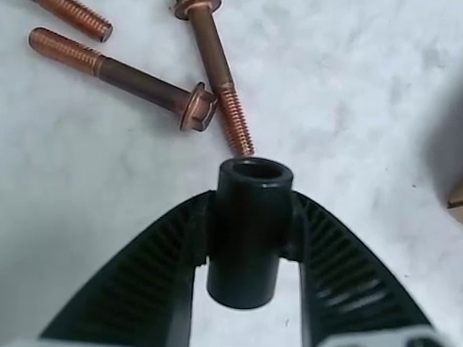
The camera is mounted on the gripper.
Across, is the black sleeve bigger than 0.4 inches?
Options: No | Yes
=> Yes
What would the black sleeve measure tip to tip?
Options: 2.3 inches | 1.7 inches | 3.3 inches | 4.7 inches
=> 1.7 inches
So how far away from us is the black sleeve in this picture?
Options: 4.8 inches | 3.4 inches | 2.4 inches
=> 4.8 inches
